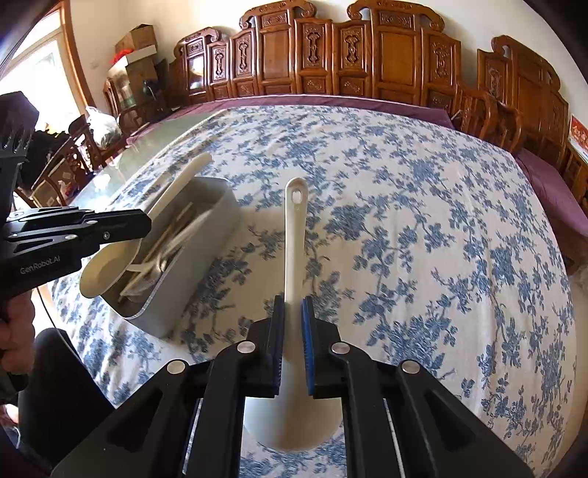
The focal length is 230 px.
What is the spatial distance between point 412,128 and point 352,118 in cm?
15.4

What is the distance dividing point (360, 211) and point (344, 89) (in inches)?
43.57

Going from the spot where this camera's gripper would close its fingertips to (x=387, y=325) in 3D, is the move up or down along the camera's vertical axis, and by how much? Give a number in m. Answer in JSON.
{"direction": "down", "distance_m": 0.036}

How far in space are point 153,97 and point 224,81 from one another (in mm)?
642

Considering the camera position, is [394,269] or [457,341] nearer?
[457,341]

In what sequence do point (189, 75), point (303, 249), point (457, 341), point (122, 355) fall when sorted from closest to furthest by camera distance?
1. point (303, 249)
2. point (457, 341)
3. point (122, 355)
4. point (189, 75)

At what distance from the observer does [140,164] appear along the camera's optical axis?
52.3cm

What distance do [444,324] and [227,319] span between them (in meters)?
0.220

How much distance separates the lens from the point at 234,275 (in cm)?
24.8

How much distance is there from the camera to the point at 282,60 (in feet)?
3.311

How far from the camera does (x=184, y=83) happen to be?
1.333 metres

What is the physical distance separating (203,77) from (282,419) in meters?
1.929

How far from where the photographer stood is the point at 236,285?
0.240 meters

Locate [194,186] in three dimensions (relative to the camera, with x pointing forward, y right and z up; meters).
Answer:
(0.311, -0.148, 0.094)

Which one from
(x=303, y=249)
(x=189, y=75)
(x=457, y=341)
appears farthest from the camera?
(x=189, y=75)

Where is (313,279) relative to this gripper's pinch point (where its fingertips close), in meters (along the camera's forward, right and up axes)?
(0.104, 0.021, 0.004)

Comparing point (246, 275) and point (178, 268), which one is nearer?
point (178, 268)

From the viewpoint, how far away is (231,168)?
39.8cm

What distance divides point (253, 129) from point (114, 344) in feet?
1.761

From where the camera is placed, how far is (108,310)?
231 mm

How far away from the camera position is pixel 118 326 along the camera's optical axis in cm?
21.5

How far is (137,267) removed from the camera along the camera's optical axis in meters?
0.242

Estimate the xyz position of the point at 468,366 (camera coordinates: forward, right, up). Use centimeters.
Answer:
(14.7, 17.0, -11.4)

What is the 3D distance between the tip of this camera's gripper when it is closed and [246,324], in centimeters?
10.1

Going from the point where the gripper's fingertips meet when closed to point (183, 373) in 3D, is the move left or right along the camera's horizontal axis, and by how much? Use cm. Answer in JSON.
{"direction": "left", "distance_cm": 3.8}

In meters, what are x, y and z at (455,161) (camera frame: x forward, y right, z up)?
(0.348, 0.332, 0.175)

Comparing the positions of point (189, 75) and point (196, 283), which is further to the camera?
point (189, 75)
